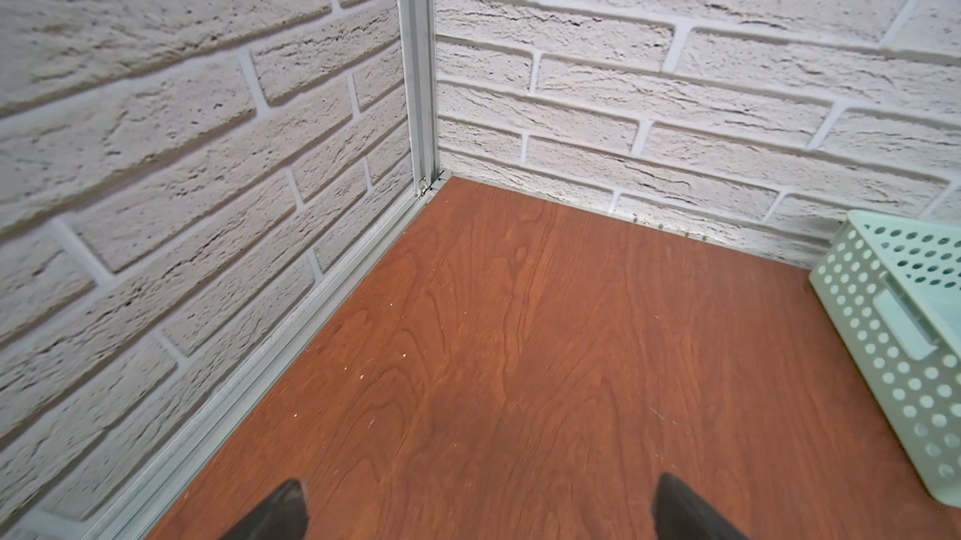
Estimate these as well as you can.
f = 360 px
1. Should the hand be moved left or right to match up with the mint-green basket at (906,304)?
right
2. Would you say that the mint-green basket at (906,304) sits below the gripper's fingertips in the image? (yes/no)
no
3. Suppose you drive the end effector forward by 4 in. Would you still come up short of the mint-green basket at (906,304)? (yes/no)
yes
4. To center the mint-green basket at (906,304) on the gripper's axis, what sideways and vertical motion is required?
right by 14.0 in and down by 2.4 in
